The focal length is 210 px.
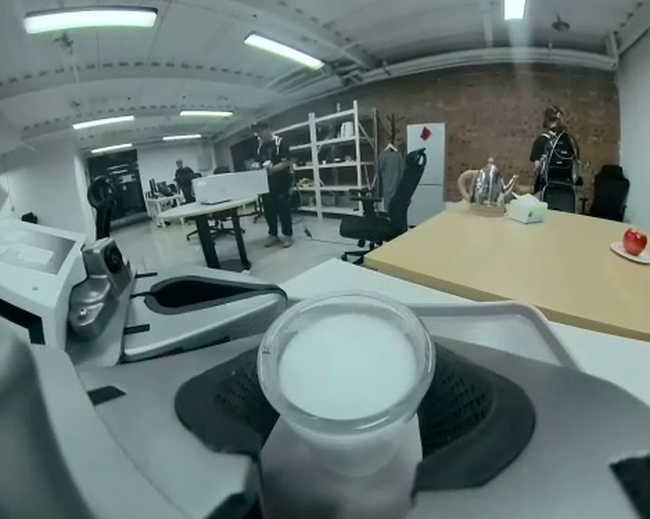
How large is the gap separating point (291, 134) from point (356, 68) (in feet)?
6.502

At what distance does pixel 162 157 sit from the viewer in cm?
510.0

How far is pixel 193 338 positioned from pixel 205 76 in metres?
4.333

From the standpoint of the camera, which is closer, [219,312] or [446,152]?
[219,312]

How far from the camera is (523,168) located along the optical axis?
1.991 metres

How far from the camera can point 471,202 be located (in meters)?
0.759

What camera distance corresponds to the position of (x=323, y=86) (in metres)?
3.240

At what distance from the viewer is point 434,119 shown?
2.559 m

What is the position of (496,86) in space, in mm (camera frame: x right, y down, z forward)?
(2351, -2386, 1747)

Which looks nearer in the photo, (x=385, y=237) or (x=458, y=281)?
(x=458, y=281)

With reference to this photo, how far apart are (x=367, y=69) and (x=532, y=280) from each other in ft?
12.680

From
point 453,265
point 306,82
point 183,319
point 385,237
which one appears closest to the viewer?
point 183,319

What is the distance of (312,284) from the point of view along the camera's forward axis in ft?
1.218

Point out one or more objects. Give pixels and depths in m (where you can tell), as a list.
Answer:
- white cup (344,361)
- grey dish (519,314): 0.202 m

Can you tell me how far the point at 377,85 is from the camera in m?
2.842

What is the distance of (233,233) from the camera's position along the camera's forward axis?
135.72 inches

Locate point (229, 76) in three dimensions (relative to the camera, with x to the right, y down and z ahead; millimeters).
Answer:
(-1794, -3116, 2770)

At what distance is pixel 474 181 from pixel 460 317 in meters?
0.805
